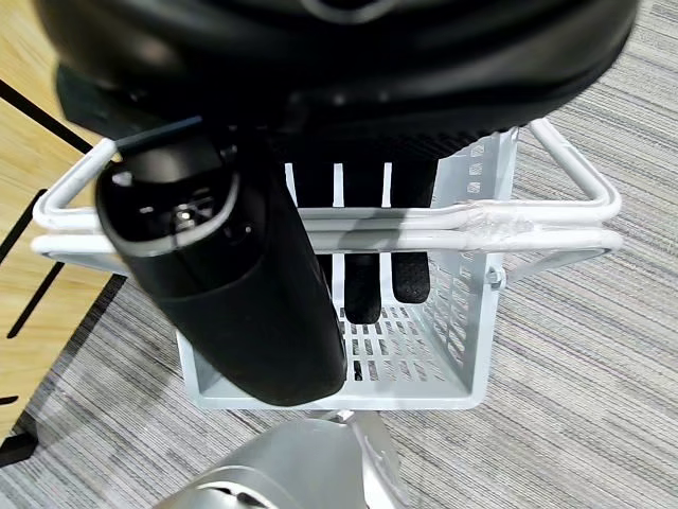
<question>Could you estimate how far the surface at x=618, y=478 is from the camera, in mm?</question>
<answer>Around 510 mm</answer>
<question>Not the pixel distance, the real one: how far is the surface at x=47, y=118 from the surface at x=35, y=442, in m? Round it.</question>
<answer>Around 0.65 m</answer>
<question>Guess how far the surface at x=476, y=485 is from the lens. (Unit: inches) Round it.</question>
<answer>Around 21 in</answer>
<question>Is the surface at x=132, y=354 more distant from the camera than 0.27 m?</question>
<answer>Yes</answer>
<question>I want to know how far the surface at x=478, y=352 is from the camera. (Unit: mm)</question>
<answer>Around 283 mm</answer>
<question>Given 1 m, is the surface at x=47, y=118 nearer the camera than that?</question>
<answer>Yes</answer>
